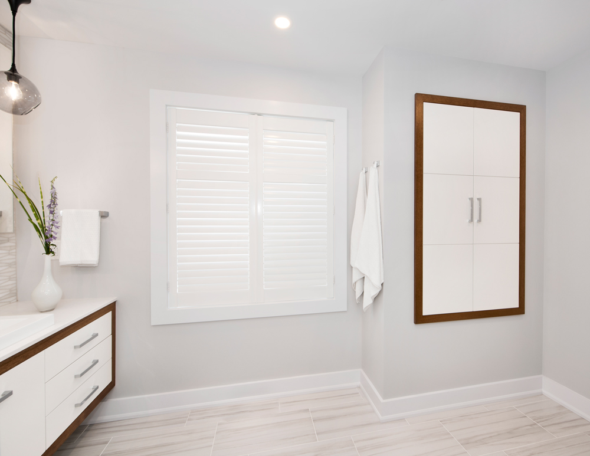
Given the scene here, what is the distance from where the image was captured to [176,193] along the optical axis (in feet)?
6.20

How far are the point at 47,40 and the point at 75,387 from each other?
2.12 metres

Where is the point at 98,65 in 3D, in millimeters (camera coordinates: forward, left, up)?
(1782, 1314, 1087)

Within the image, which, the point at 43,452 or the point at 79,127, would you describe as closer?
the point at 43,452

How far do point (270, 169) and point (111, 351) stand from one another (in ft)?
5.45

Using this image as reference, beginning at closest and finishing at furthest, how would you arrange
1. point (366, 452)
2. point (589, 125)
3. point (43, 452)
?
1. point (43, 452)
2. point (366, 452)
3. point (589, 125)

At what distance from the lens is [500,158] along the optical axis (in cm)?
198

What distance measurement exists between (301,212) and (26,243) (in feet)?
5.94

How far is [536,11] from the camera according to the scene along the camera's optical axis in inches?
59.0

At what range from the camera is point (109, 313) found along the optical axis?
175 cm

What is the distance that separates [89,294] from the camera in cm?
179

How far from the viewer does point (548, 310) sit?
2086mm

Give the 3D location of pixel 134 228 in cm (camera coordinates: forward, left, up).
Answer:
(184, 111, 0)

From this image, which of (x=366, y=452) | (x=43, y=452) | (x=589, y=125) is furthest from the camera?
(x=589, y=125)

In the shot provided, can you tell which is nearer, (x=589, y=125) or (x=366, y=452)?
(x=366, y=452)

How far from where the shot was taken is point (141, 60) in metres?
1.83

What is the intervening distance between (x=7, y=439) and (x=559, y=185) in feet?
11.3

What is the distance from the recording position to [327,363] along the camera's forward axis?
2146mm

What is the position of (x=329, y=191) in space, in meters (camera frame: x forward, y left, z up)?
(2.13, -0.27, 0.29)

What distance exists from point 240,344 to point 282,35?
214cm

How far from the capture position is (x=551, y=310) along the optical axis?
2064 mm

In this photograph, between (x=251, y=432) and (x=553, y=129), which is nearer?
(x=251, y=432)

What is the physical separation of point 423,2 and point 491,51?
0.79 m
